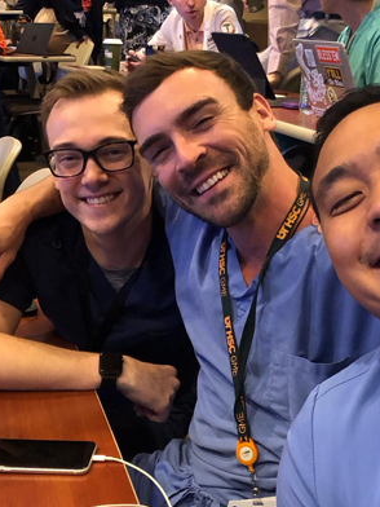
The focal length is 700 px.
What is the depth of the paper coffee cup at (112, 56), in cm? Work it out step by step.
Endpoints: (112, 38), (112, 69)
True size ~ 15.8 cm
Size in pixels = 69 - 38 = 31 px
Depth = focal length * true size / size in pixels = 700 * 15.8 / 31 = 356.8 cm
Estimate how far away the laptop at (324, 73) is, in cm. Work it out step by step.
Endpoints: (301, 38), (320, 116)
True size ~ 30.0 cm
Size in pixels = sqrt((320 - 301)**2 + (116 - 38)**2) = 80 px
Depth = focal length * true size / size in pixels = 700 * 30.0 / 80 = 262.5 cm
